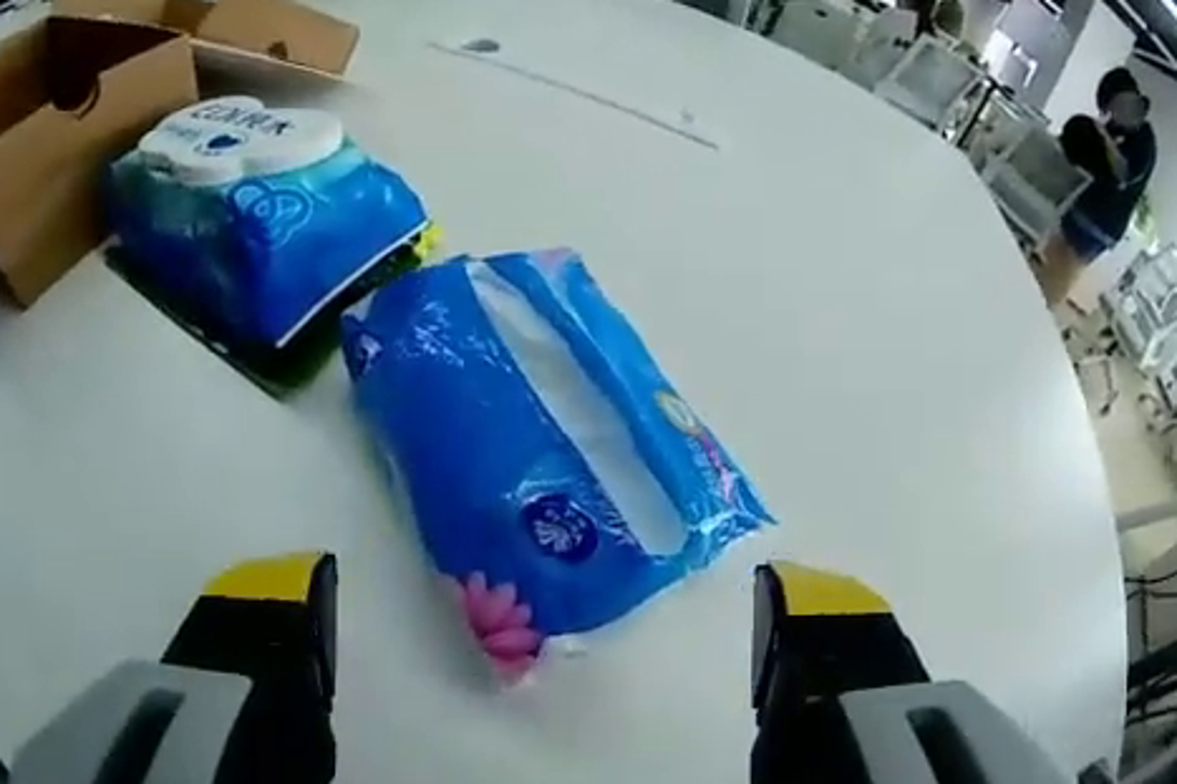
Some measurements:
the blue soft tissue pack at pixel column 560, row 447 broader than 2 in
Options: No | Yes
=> Yes
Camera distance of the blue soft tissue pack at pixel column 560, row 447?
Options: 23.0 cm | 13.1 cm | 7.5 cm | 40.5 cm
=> 13.1 cm
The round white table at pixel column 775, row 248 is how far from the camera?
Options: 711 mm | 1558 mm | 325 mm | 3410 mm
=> 325 mm
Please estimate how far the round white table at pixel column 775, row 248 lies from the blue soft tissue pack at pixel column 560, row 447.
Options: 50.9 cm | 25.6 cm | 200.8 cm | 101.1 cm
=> 25.6 cm
